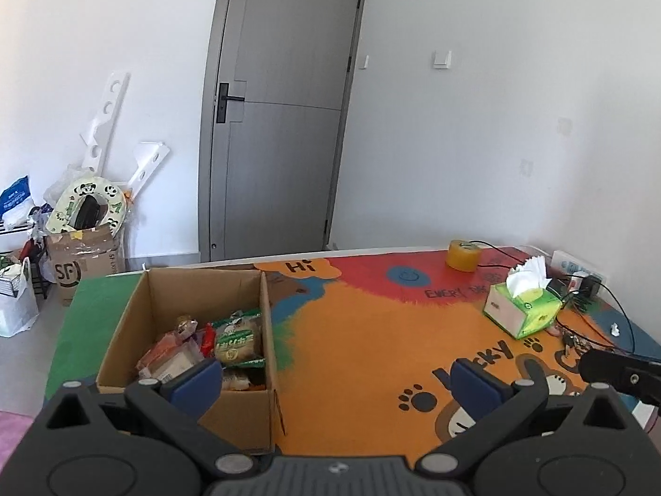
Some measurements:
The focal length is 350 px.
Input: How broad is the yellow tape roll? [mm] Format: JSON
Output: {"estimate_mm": 78}
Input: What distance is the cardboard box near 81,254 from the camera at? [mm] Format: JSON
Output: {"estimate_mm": 1392}
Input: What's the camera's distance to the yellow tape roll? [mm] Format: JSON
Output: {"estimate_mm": 772}
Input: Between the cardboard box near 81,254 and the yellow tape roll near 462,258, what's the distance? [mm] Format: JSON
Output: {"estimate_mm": 1679}
